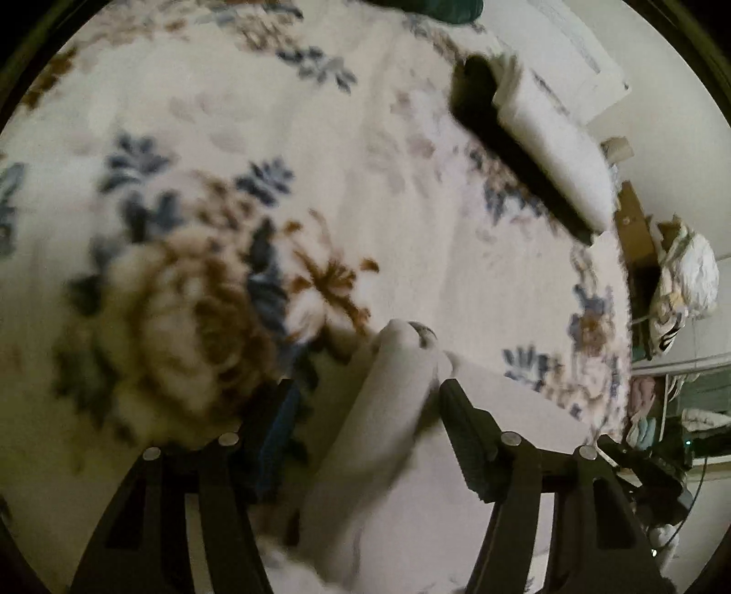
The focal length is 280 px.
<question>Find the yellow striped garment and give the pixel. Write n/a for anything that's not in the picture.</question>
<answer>n/a</answer>
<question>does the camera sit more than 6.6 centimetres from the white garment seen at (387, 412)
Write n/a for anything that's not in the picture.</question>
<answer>Yes</answer>
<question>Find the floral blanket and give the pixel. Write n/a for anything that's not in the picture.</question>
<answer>(191, 256)</answer>
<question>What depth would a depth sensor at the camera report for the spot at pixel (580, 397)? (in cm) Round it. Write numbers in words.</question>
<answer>Twenty-four centimetres</answer>
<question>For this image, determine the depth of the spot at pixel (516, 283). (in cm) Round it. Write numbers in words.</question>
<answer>Twenty-one centimetres</answer>
